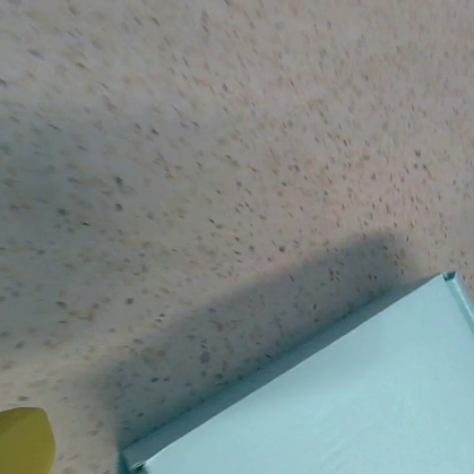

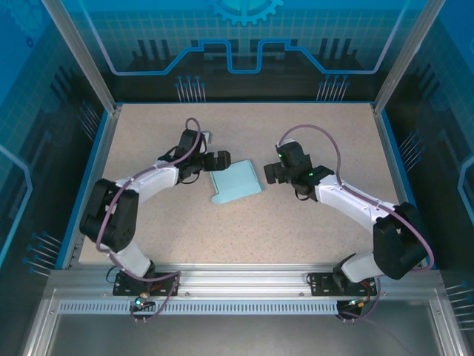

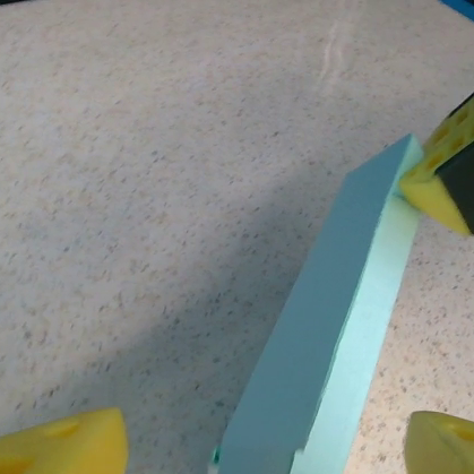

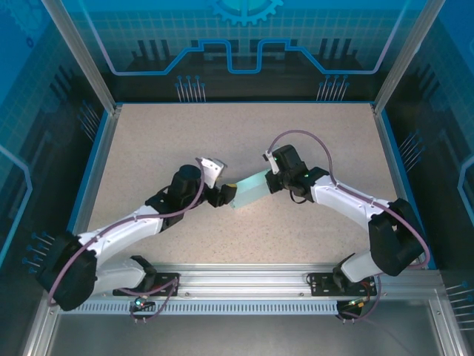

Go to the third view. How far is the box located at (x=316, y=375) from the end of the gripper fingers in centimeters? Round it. The box located at (x=316, y=375) lies roughly 6 cm from the fingertips.
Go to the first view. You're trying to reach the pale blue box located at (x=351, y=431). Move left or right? To grasp the pale blue box located at (x=351, y=431), the jaws have to slide right.
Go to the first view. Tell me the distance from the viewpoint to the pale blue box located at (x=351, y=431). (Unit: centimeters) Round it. From the lens, the pale blue box located at (x=351, y=431) is about 16 cm away.
